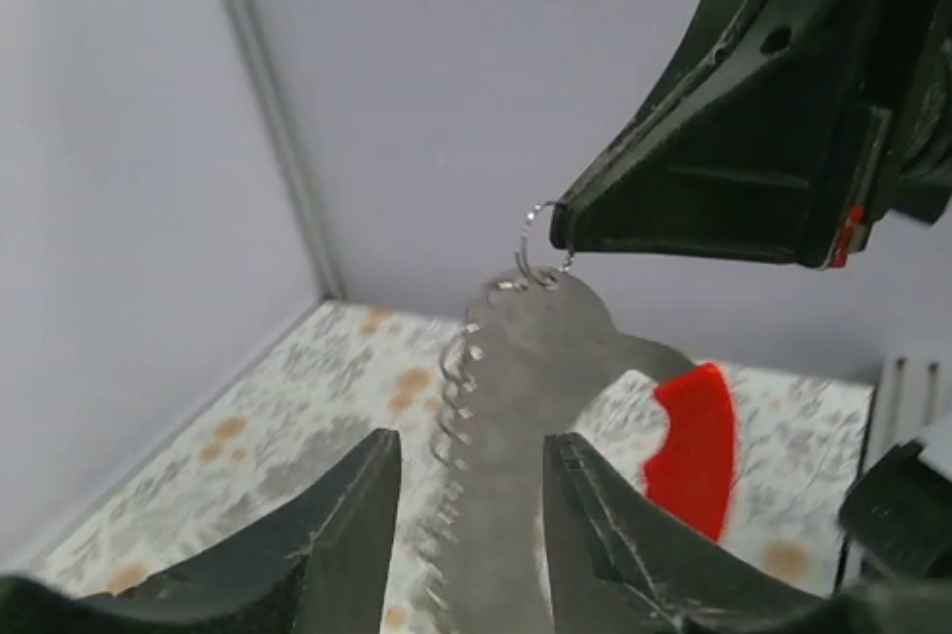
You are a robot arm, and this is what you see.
**Question:** The dull grey metal plate near <512, 462> within 0.043 meters of the fingers' ends?
**Answer:** No.

